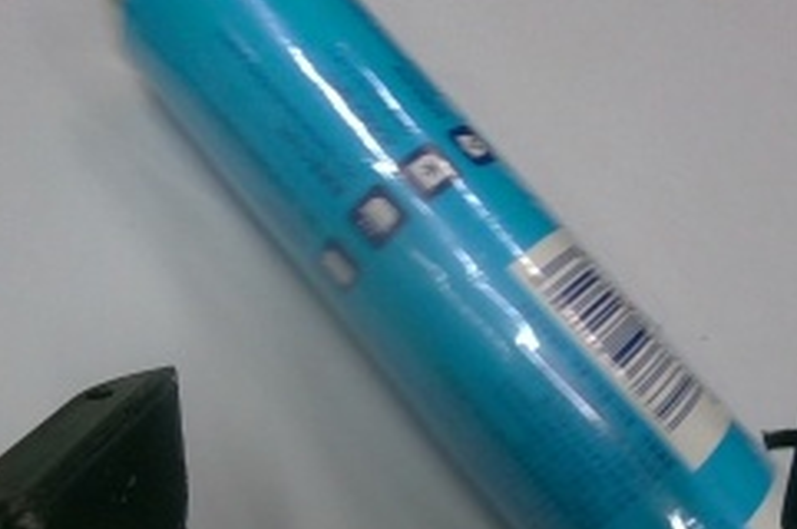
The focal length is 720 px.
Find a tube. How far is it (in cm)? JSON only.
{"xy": [616, 464], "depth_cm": 15.3}
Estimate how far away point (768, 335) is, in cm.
25.7
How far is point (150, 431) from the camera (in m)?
0.083
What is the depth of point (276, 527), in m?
0.181
